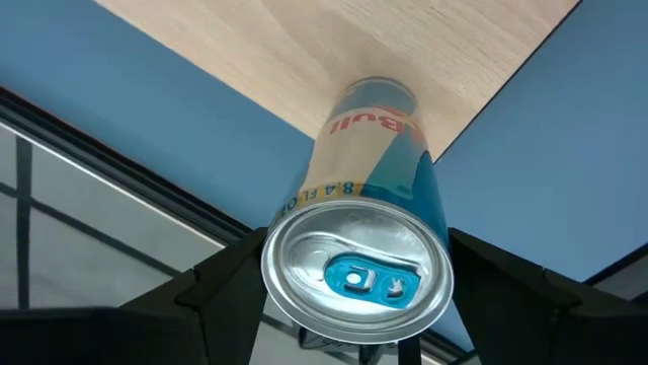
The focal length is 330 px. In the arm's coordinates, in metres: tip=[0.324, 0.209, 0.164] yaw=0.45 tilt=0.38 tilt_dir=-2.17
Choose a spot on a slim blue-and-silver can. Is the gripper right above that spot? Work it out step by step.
Slim blue-and-silver can: pixel (375, 153)
Going straight down, the gripper lands at: (357, 242)
Offset right in the image ≈ 0.002 m
Offset up in the image ≈ 0.027 m
Image right, in the arm's axes = (cos(yaw), sin(yaw)) = (cos(0.45), sin(0.45)) = (0.900, 0.435)
Image up, in the arm's axes = (-sin(yaw), cos(yaw)) = (-0.435, 0.900)
Move = offset right × image right + offset up × image up = 0.002 × (0.900, 0.435) + 0.027 × (-0.435, 0.900) = (-0.010, 0.025) m
Target = tip + move = (0.324, 0.209) + (-0.010, 0.025) = (0.314, 0.234) m
Length of the move = √((-0.010)² + 0.025²) = 0.027 m
Lined up (within 0.02 m)? 0.027 ≥ 0.02, so no
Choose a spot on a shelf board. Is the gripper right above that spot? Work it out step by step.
Shelf board: pixel (405, 41)
Going straight down, the gripper lands at: (357, 242)
Offset right in the image ≈ -0.004 m
Offset up in the image ≈ 0.050 m
Image right, in the arm's axes = (cos(yaw), sin(yaw)) = (cos(0.45), sin(0.45)) = (0.900, 0.435)
Image up, in the arm's axes = (-sin(yaw), cos(yaw)) = (-0.435, 0.900)
Move = offset right × image right + offset up × image up = -0.004 × (0.900, 0.435) + 0.050 × (-0.435, 0.900) = (-0.025, 0.043) m
Target = tip + move = (0.324, 0.209) + (-0.025, 0.043) = (0.299, 0.252) m
Length of the move = √((-0.025)² + 0.043²) = 0.050 m
Lined up (within 0.02 m)? 0.050 ≥ 0.02, so no
